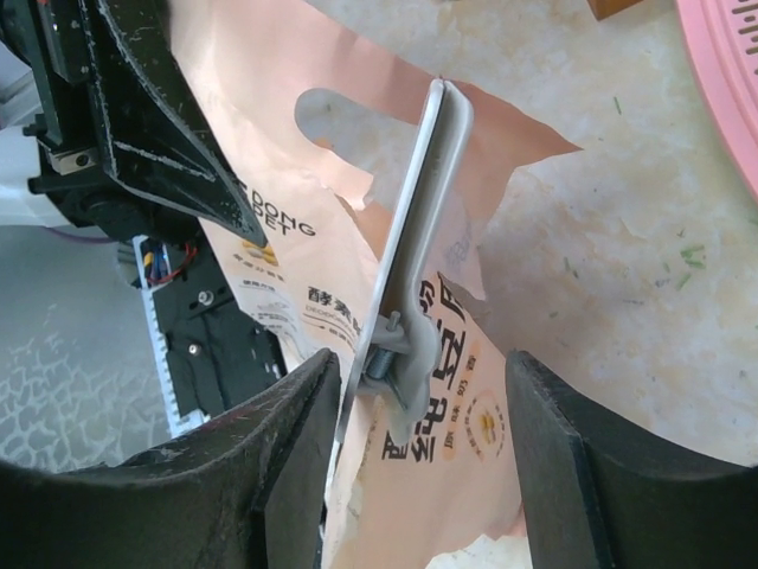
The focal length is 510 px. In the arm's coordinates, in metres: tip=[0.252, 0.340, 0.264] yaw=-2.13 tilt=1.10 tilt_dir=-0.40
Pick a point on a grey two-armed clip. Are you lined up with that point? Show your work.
Grey two-armed clip: at (396, 362)
Where the gripper would land if lowered straight down: (429, 359)
Gap right in the image ≈ -0.011 m
Gap up in the image ≈ -0.001 m
Image right, in the arm's axes = (cos(yaw), sin(yaw)) = (cos(-2.13), sin(-2.13)) = (-0.531, -0.848)
Image up, in the arm's axes = (-sin(yaw), cos(yaw)) = (0.848, -0.531)
Move = gap right · image right + gap up · image up = -0.011 · (-0.531, -0.848) + (-0.001) · (0.848, -0.531) = (0.005, 0.010) m
Goal = tip + move = (0.252, 0.340) + (0.005, 0.010) = (0.257, 0.350) m
Length of the move = √(0.005² + 0.010²) = 0.011 m
Lined up (within 0.02 m)? 0.011 < 0.02, so yes
